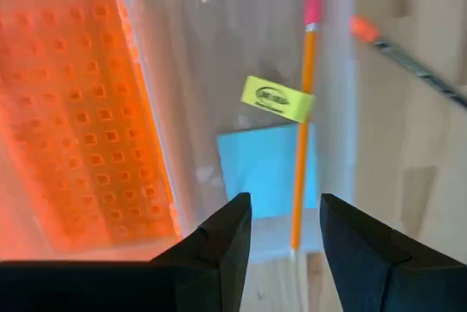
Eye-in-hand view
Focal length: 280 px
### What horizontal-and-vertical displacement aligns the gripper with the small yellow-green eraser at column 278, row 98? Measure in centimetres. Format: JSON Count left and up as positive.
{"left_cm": 0.1, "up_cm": 2.8}

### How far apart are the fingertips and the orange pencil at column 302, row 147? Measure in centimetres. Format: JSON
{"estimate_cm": 11.3}

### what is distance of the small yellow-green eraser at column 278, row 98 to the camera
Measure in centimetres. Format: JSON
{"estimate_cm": 19.9}

